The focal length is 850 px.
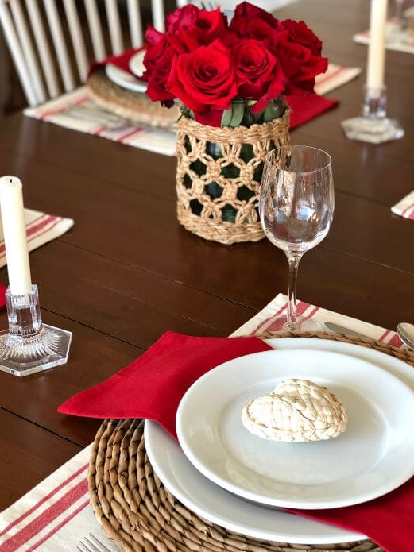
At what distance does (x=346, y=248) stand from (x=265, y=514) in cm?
53

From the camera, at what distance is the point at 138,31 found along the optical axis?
2012 millimetres

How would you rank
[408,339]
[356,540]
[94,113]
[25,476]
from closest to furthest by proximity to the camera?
[356,540] < [25,476] < [408,339] < [94,113]

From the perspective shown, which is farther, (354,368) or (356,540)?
(354,368)

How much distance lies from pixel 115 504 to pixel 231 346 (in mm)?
227

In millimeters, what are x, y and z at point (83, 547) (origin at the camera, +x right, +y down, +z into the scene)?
(-94, 207, 651)

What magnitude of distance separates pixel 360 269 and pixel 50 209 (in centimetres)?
45

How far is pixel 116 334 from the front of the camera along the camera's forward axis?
93 cm

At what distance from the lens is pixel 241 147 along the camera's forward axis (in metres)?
1.04

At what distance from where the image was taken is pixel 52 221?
3.83 feet

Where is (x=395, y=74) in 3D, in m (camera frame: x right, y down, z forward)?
(0.37, -0.39, 1.64)

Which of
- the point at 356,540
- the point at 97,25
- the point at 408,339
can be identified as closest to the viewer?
the point at 356,540

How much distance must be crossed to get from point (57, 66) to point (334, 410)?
12.0 ft

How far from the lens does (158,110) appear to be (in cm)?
143

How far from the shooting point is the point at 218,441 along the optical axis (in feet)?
2.27

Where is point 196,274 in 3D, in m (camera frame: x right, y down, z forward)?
(-0.01, 0.00, 1.05)

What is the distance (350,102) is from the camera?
154cm

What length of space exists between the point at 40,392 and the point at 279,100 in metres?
0.47

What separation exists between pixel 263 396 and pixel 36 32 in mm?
1359

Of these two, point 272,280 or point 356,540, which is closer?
point 356,540

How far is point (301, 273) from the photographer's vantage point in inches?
41.5

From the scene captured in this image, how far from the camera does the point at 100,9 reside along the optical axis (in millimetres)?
4847

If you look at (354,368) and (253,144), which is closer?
(354,368)
